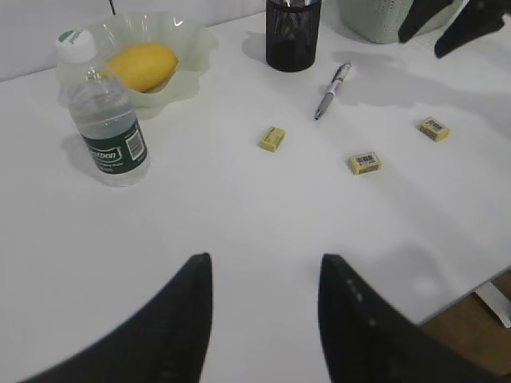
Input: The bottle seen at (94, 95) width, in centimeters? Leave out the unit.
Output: 6
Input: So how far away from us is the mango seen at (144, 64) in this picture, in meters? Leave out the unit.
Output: 0.53
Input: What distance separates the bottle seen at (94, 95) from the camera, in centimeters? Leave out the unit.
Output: 37
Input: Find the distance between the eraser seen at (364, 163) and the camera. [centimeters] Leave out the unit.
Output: 45
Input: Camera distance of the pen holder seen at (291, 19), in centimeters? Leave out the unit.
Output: 53
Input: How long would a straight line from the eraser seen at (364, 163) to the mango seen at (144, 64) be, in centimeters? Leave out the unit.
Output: 31
